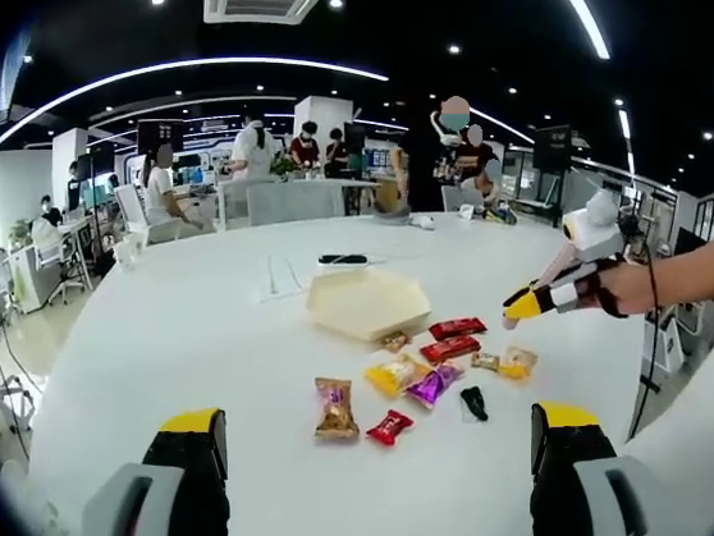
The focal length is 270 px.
[request] Give me the depth of pixel (428, 227). Use metres.
[reply] 1.066 m.
[request] Give me the depth of pixel (428, 407). Use metres.
[reply] 0.264 m.
[request] Give me the depth of pixel (172, 363). Use metres.
[reply] 0.301 m.
